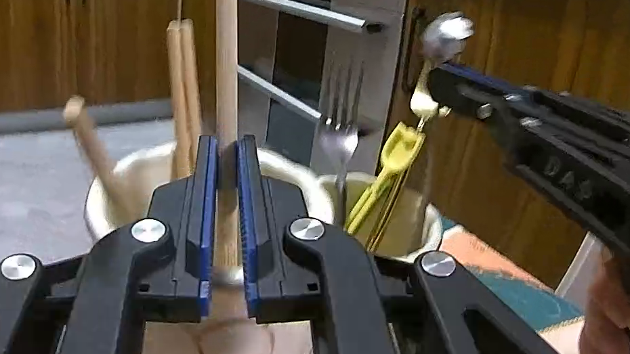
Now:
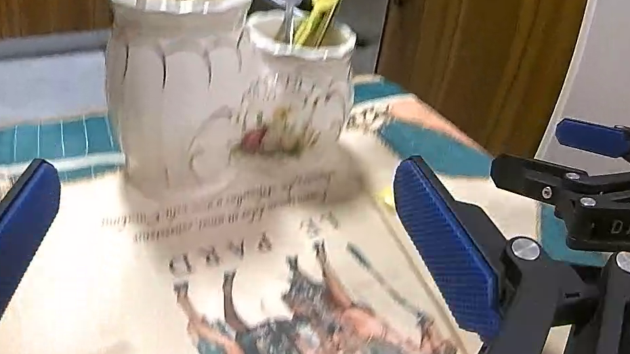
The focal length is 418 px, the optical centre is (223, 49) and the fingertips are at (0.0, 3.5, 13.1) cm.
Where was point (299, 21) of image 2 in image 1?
[357, 183]
